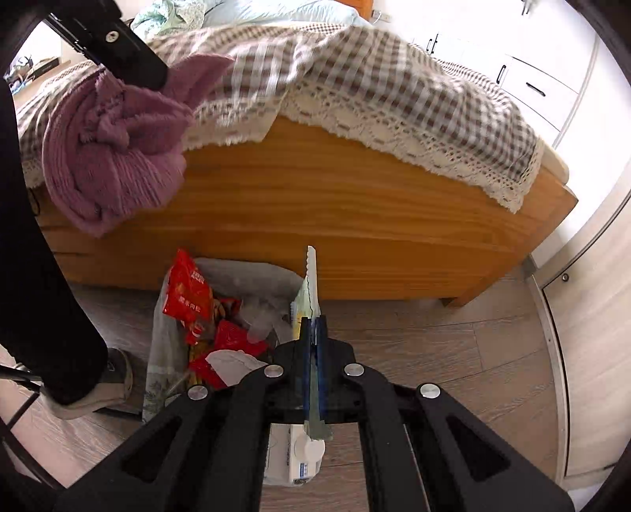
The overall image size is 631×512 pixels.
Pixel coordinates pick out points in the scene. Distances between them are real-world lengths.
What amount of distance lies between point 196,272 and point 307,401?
26.6cm

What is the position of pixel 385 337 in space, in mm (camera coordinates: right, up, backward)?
(155, -166, -493)

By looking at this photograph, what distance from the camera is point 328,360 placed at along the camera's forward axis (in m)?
0.088

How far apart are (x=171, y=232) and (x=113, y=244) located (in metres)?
0.126

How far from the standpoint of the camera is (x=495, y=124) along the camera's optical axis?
0.155 metres

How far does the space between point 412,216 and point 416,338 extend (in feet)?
1.139

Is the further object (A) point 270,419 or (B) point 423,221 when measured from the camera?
(B) point 423,221

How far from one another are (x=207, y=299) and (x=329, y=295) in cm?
22.5

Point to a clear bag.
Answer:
(166, 347)

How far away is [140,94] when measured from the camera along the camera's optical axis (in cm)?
6.5

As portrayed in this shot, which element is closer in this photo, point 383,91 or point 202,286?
point 383,91

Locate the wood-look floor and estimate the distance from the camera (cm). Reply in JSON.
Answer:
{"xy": [454, 355], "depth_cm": 48.7}

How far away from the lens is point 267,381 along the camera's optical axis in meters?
0.072

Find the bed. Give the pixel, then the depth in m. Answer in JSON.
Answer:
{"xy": [355, 221], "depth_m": 0.275}

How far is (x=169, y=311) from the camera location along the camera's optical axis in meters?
0.242

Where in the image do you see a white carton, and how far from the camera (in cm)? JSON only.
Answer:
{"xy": [296, 457], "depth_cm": 16.3}

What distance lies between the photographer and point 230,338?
0.299 m

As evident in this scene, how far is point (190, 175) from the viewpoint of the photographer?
0.203m

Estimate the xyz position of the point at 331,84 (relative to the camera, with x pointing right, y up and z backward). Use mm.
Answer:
(13, 130, -144)

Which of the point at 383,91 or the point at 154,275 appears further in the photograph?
the point at 154,275

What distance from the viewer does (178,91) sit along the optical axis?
0.074 m
